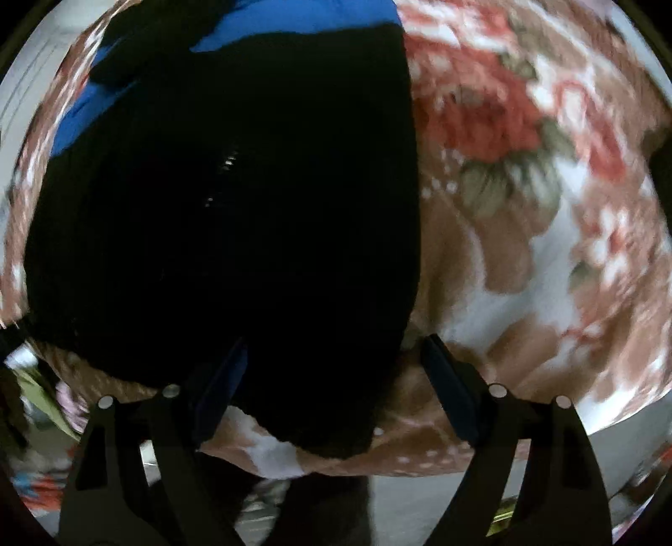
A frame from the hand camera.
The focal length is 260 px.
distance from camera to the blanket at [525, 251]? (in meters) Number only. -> 0.106
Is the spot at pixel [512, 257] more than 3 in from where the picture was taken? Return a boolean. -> True
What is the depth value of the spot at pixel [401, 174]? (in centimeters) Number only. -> 10.7
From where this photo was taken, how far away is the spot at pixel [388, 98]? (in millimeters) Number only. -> 107
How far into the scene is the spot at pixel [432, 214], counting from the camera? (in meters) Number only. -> 0.109
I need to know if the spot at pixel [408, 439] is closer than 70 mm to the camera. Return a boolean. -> False
